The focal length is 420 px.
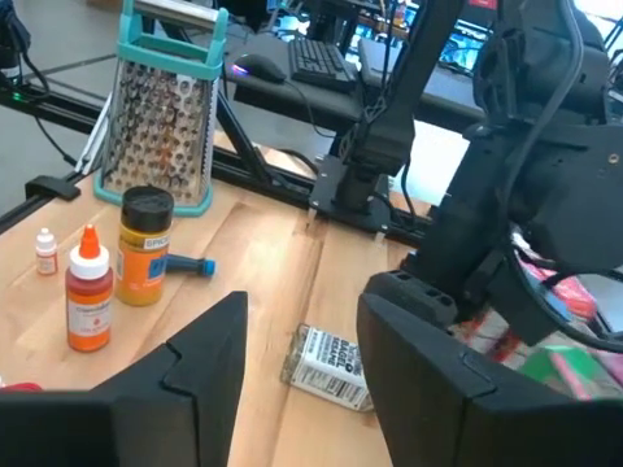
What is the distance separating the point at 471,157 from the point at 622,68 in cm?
534.1

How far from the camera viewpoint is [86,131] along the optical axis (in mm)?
637

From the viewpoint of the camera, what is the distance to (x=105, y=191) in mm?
514

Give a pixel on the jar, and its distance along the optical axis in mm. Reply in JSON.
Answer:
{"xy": [329, 361], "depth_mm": 361}

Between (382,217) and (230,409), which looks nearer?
(230,409)

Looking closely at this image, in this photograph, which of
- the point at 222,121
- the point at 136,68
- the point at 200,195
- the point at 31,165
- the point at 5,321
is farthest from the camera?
the point at 31,165

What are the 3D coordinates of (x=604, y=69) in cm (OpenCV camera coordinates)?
(18.8, -10.6, 29.0)

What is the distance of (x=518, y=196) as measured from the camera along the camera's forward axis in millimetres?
266

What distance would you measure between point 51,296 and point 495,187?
0.385 metres

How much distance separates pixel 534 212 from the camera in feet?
0.829

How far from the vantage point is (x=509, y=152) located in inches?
11.44

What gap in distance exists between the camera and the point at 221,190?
62.6cm

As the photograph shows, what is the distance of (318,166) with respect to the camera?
771 mm

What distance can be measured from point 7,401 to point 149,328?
37.9 cm

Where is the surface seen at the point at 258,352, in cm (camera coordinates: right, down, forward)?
(-5.1, 11.4, 40.1)

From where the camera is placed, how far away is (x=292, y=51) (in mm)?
1146

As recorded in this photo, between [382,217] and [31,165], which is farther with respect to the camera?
[31,165]

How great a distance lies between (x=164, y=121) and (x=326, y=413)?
0.359 metres
